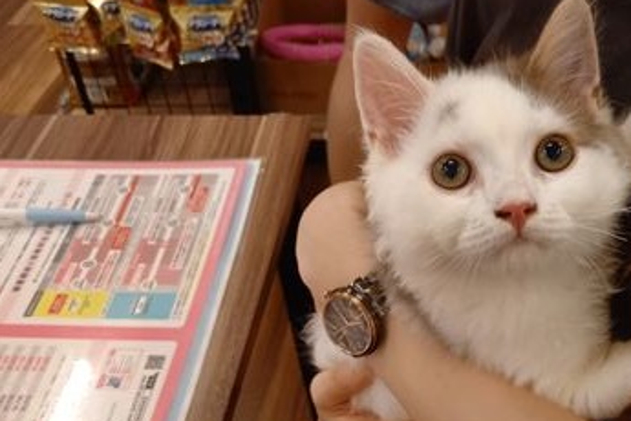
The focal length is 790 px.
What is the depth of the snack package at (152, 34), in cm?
138.0
